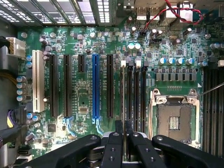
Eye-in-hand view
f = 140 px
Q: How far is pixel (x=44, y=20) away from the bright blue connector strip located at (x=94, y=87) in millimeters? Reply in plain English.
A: Close to 122 mm.
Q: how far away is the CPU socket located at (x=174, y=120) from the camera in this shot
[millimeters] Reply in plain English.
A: Approximately 204 mm.
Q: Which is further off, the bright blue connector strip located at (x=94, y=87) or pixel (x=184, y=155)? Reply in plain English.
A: The bright blue connector strip located at (x=94, y=87).
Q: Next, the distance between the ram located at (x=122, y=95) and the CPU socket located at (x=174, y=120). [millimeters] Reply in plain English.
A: It's about 88 mm.
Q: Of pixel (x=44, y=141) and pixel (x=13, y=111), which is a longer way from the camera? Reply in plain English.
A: Pixel (x=44, y=141) is further away.
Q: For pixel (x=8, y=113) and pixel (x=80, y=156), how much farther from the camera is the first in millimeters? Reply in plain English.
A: Depth difference is 81 mm.
